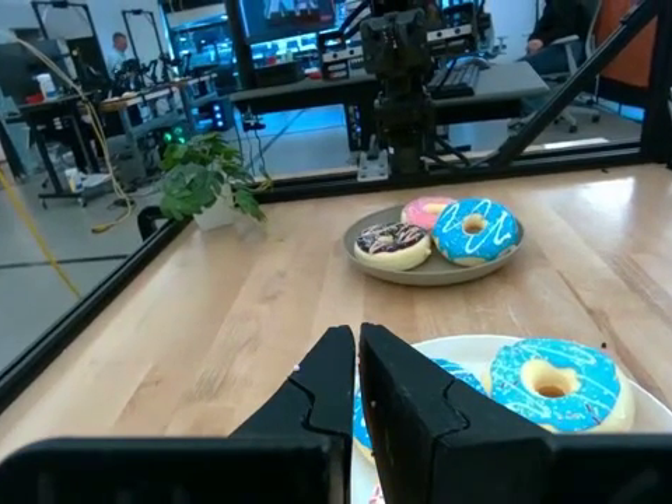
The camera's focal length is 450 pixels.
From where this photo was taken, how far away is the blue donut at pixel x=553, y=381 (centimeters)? 28.4 centimeters
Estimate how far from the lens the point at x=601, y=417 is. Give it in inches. 9.9 inches
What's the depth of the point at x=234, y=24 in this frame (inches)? 44.6 inches
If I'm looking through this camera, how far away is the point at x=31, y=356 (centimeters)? 41.1 centimeters
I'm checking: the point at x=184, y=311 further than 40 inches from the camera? no
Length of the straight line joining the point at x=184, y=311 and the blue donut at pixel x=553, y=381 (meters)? 0.358 meters
